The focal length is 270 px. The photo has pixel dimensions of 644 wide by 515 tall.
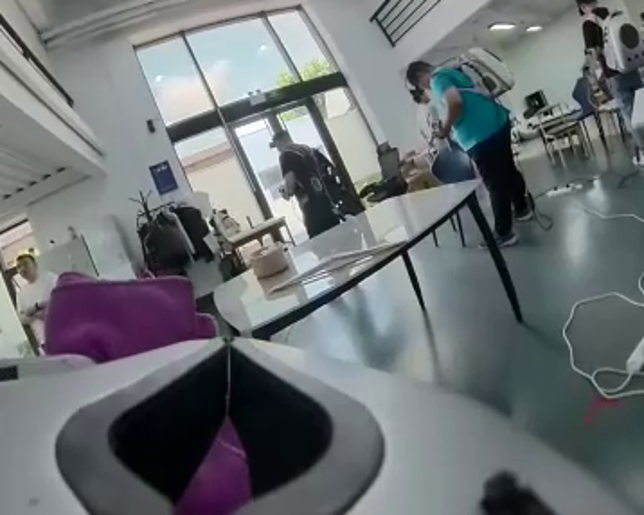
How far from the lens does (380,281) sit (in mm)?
2597

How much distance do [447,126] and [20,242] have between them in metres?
5.586

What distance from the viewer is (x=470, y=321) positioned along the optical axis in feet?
5.147

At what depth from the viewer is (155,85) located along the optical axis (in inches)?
128.85

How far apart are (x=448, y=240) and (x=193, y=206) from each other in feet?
10.117

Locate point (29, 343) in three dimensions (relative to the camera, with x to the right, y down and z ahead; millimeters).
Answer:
(-4177, 1591, 2582)

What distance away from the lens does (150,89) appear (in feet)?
10.154

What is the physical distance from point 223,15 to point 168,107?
7.265ft

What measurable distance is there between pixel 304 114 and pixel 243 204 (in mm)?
2047

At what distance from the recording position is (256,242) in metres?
3.472

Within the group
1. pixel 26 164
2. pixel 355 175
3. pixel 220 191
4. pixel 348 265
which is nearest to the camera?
pixel 348 265

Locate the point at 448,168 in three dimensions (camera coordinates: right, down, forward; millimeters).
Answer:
(1264, -806, 2610)

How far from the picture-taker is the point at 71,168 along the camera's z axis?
8.414ft

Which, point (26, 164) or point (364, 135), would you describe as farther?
point (364, 135)

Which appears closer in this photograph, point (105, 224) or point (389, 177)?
point (105, 224)

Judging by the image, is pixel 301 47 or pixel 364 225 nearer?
pixel 364 225

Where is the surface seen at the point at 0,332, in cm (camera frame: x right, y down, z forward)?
(-453.0, 145.5, 225.9)

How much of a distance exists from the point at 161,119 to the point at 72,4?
2752mm

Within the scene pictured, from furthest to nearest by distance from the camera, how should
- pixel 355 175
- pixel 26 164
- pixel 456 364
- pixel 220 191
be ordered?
pixel 355 175, pixel 220 191, pixel 26 164, pixel 456 364

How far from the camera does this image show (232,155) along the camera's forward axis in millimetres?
4006

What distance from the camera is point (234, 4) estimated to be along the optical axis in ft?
11.328

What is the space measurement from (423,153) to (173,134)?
4.240 meters

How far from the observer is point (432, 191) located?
1.429 metres
